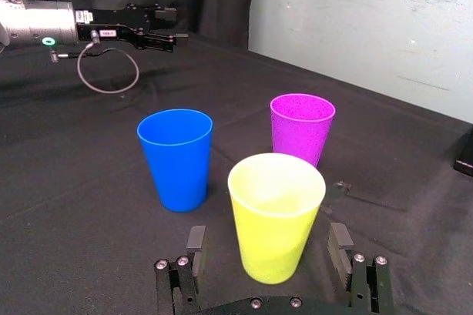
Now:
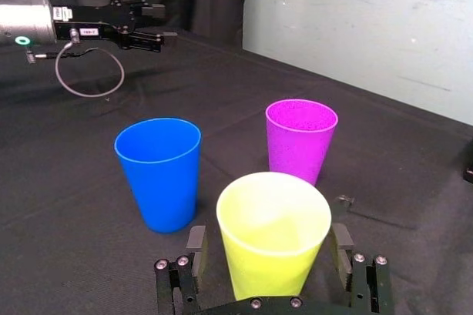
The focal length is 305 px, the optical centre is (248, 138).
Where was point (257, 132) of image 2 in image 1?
[262, 126]
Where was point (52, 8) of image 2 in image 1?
[75, 12]
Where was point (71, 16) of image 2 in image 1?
[91, 19]
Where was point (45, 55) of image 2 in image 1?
[67, 55]
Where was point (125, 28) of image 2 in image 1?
[140, 30]
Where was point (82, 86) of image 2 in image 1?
[100, 84]
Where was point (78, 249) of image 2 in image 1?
[103, 224]
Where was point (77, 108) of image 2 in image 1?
[95, 104]
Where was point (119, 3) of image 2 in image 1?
[134, 7]
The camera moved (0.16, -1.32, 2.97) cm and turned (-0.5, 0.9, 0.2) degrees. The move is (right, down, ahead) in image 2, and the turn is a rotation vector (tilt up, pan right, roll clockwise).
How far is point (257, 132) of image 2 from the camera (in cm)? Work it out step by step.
Match in image 1: (262, 126)
Lens distortion: small
With the camera's turn undone = (262, 126) rotated by (0.5, -0.9, -0.2) degrees = (257, 123)
Shift in y = 123 - 132 = -9 px, too small to triangulate
Estimated depth ≈ 40.0 cm
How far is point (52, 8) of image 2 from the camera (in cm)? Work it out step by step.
Match in image 1: (75, 12)
Lens distortion: small
With the camera's turn undone = (75, 12) rotated by (0.5, -0.9, -0.2) degrees = (68, 8)
Shift in x = 68 - 52 = 16 px
Pixels from centre = 68 - 248 = -180 px
Depth = (focal length · move right - pixels from centre · move ahead) / shift = (305 · 0.16 - (-180) · 2.97) / 16 = (48.8 - (-534.6)) / 16 = 583.4 / 16 = 36.5 cm
